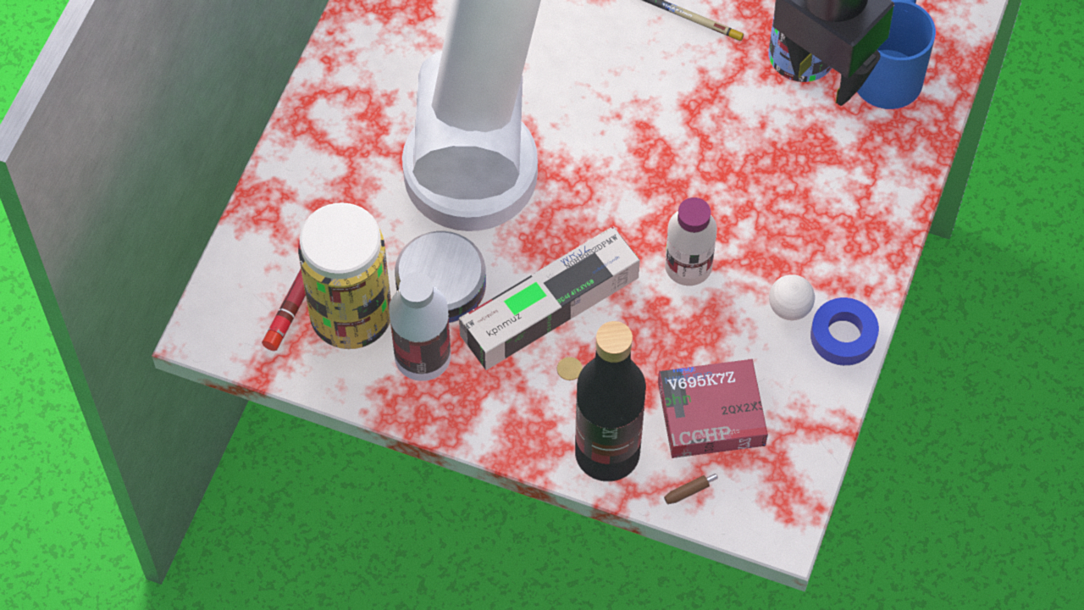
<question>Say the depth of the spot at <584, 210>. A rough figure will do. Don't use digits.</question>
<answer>Two hundred thirty-nine centimetres.</answer>
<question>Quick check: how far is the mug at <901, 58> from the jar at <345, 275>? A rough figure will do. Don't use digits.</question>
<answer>Fifty-eight centimetres.</answer>
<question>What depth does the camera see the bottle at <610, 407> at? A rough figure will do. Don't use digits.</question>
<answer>Two hundred thirteen centimetres.</answer>
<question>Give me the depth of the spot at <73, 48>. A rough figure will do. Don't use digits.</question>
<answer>Two hundred eleven centimetres.</answer>
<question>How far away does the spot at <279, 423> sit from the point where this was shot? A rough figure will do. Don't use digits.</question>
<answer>Two hundred ninety-eight centimetres.</answer>
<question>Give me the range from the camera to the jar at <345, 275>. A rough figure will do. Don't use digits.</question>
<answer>Two hundred nineteen centimetres.</answer>
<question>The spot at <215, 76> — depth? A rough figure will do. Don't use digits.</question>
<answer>Two hundred forty-nine centimetres.</answer>
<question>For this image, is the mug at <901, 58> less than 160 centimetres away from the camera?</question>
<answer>No.</answer>
